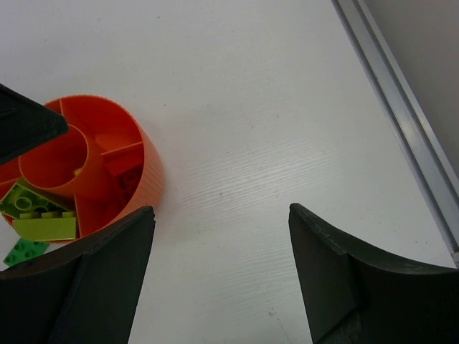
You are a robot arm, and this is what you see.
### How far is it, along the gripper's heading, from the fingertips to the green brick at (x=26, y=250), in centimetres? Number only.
6.4

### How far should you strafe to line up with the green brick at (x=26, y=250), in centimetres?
left by 23.7

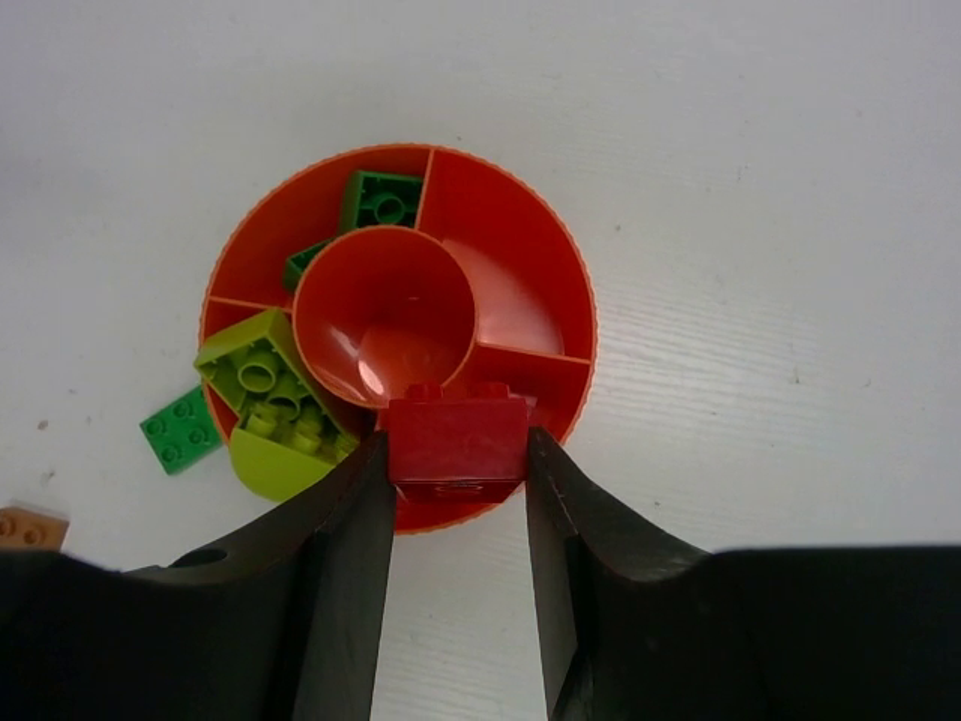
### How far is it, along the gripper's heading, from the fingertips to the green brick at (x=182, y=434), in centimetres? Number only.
8.6

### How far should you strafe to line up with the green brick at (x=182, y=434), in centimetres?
left by 14.8

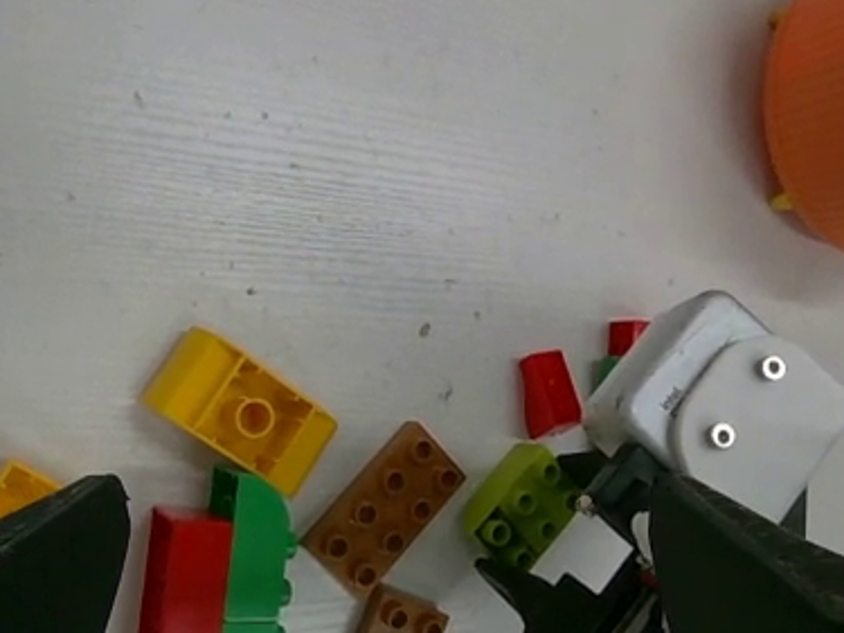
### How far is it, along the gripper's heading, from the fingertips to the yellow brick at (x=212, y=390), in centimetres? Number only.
10.2

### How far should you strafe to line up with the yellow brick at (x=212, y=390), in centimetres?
left by 6.0

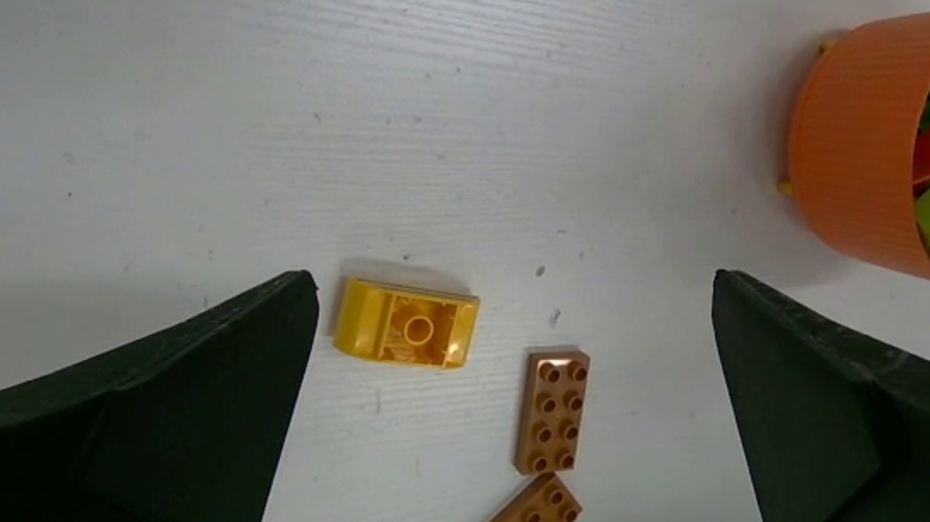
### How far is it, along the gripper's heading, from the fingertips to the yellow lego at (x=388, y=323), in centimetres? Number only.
6.1

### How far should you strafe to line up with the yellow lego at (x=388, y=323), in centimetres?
left by 5.7

